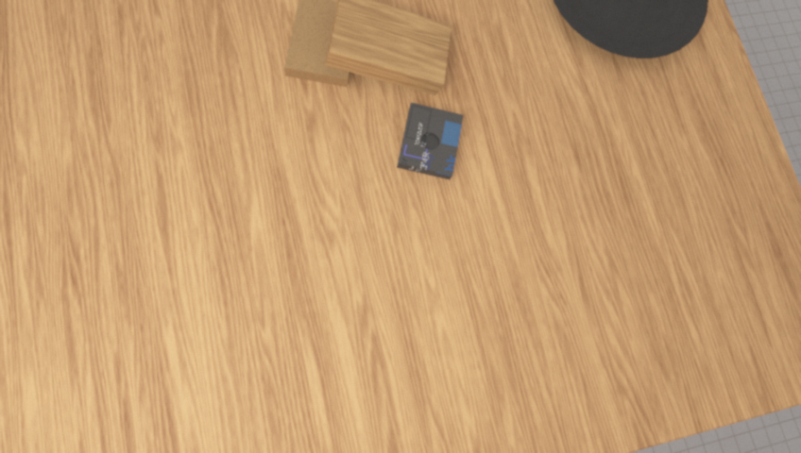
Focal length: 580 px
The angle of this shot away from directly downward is 17°.
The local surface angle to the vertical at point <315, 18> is 90°.
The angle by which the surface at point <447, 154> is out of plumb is 90°.
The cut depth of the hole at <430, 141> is 8 mm.
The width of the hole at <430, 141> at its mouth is 24 mm.
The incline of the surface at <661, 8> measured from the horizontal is 1°.
